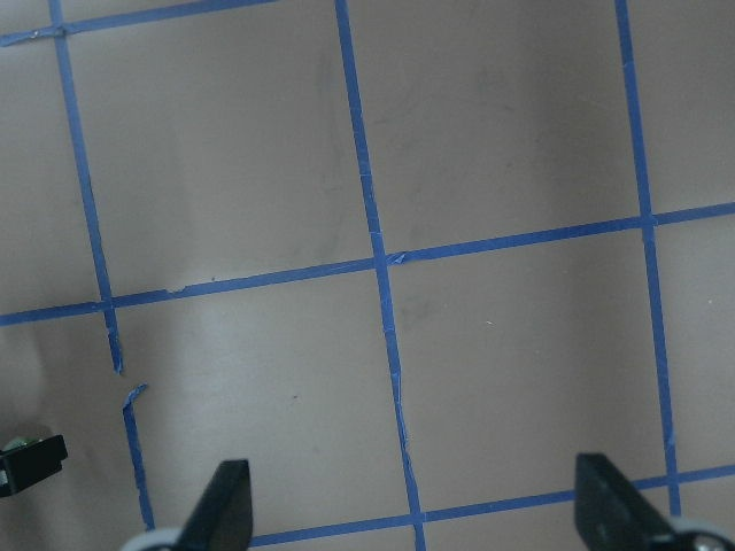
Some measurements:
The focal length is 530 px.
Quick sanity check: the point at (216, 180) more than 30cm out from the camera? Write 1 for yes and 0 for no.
1
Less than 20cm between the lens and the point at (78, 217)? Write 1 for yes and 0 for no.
0
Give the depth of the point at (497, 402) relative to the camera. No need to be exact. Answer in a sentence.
In this image, the depth of the point at (497, 402) is roughly 48cm.
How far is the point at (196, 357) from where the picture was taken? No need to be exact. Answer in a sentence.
In this image, the depth of the point at (196, 357) is roughly 47cm.
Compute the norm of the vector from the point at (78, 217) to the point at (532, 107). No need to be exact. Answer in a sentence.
The Euclidean distance from the point at (78, 217) to the point at (532, 107) measures 40cm.
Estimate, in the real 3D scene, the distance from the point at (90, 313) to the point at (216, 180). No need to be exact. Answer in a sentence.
The vector from the point at (90, 313) to the point at (216, 180) has a length of 16cm.
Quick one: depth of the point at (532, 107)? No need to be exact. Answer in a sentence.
The depth of the point at (532, 107) is 46cm.
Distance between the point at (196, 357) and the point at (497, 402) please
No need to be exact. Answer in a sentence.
The vector from the point at (196, 357) to the point at (497, 402) has a length of 27cm.
